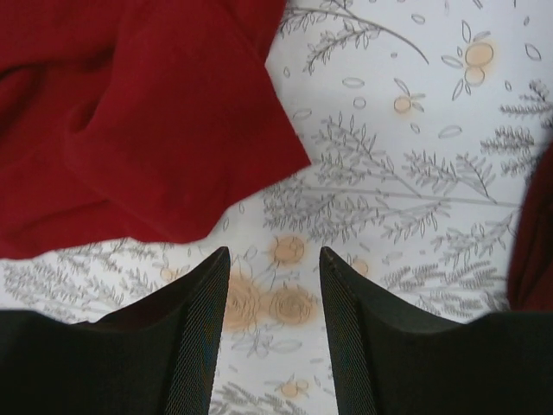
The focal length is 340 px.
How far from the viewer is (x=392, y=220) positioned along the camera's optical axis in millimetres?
197

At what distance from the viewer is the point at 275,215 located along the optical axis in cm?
20.9

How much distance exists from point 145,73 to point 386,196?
139mm

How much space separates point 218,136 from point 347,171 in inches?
2.96

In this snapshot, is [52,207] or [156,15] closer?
[156,15]

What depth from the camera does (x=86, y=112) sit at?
16.1cm

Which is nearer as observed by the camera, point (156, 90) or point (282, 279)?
point (156, 90)

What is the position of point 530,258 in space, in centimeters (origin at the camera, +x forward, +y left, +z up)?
(17.8, -13.5, -2.5)

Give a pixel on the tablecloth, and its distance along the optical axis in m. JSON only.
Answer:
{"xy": [273, 259], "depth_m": 0.216}

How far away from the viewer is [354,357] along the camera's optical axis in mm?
81

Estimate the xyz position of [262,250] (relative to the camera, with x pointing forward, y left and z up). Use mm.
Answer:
(216, 9, -25)

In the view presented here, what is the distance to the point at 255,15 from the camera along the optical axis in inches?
6.25

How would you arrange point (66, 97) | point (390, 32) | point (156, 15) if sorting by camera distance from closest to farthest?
point (156, 15) < point (390, 32) < point (66, 97)

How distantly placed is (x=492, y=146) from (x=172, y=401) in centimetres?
18.8

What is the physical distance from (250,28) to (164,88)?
5.0cm

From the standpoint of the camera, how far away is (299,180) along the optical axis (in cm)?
20.0

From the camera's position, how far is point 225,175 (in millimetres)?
194

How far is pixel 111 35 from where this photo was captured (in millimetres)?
182
